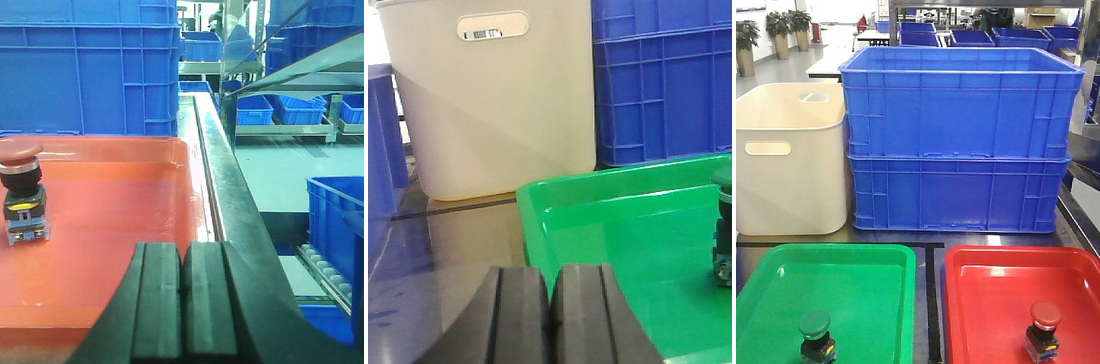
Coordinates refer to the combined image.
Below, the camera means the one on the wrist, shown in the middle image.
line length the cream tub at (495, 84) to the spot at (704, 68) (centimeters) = 26.2
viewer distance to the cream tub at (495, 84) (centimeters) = 52.3
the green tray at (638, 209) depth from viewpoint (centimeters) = 47.2
